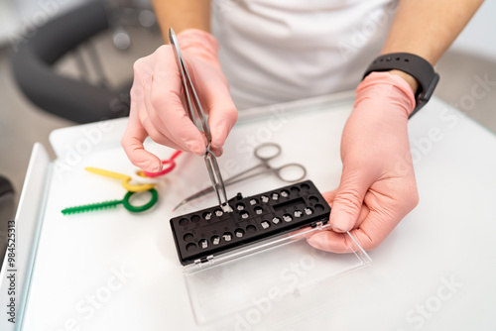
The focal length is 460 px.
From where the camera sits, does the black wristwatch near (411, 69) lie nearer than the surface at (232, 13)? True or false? True
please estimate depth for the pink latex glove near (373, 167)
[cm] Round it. 38 cm
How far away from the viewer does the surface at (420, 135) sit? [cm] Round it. 45 cm
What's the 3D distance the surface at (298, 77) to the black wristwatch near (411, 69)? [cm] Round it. 13 cm
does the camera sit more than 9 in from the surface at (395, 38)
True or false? True
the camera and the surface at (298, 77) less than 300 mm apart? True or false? False
